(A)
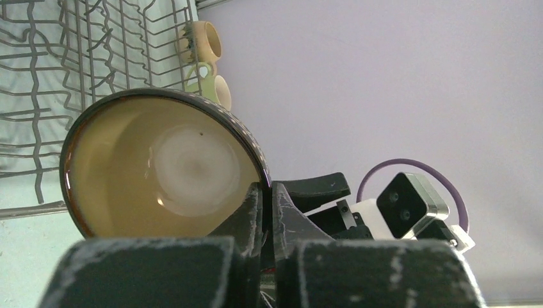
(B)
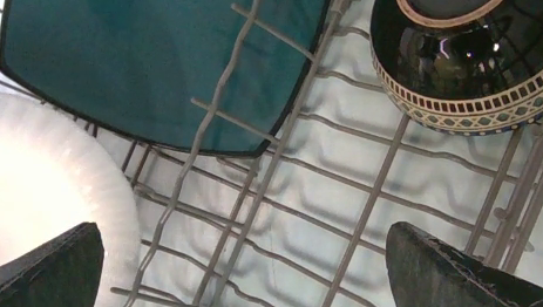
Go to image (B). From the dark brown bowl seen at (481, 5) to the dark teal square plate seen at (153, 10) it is 181mm.
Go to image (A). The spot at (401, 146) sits 768mm from the camera.
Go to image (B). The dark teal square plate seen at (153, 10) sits 302mm from the camera.
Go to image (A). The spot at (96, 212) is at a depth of 154mm.
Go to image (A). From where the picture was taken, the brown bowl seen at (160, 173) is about 166mm away.
